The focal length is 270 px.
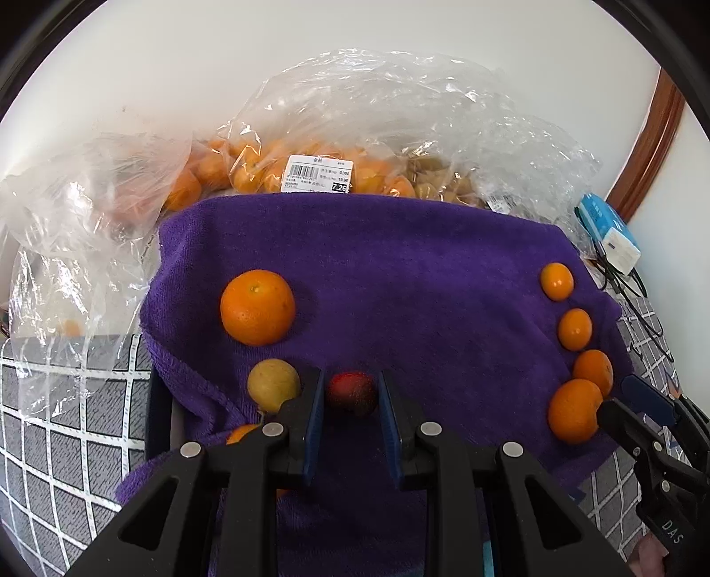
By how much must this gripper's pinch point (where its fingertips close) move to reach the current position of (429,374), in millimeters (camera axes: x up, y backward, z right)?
(-3, -14, 44)

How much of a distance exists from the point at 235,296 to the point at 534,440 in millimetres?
193

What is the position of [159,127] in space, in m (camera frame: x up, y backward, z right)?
(0.213, -0.207, -0.226)

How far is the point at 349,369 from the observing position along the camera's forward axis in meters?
0.14

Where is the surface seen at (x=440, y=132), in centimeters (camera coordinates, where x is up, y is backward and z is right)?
(18.3, -23.2, 9.4)

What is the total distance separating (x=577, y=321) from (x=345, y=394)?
0.18 metres

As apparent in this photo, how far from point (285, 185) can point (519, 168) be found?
26.2 centimetres

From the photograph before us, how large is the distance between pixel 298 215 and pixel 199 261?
71 millimetres

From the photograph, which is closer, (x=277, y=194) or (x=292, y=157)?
(x=277, y=194)

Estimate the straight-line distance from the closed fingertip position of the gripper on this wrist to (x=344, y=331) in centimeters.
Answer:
3.1

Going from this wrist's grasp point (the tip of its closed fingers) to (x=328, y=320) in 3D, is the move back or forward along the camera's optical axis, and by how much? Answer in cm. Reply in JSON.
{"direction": "forward", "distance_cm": 2.5}

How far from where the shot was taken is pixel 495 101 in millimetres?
216

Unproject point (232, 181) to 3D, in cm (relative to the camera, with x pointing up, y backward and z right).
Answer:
(11.3, -20.8, -10.6)

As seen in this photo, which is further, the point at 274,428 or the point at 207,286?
the point at 207,286

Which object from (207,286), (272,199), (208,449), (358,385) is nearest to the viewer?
(208,449)

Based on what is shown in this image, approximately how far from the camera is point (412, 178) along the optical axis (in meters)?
0.24

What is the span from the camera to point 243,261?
6.33 inches

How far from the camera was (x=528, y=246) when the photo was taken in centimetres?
21.3

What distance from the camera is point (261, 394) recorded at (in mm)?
110

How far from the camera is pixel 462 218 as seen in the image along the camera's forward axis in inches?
7.64

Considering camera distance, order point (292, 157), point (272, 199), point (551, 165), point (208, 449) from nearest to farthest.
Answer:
point (208, 449)
point (272, 199)
point (292, 157)
point (551, 165)

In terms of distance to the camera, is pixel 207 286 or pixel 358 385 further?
pixel 207 286

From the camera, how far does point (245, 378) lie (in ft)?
0.42

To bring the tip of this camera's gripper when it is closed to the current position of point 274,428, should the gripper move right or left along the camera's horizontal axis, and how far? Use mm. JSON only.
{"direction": "left", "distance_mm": 24}

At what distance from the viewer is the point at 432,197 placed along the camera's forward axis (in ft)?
0.74

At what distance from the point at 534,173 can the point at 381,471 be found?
0.35m

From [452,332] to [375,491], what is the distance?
0.10 metres
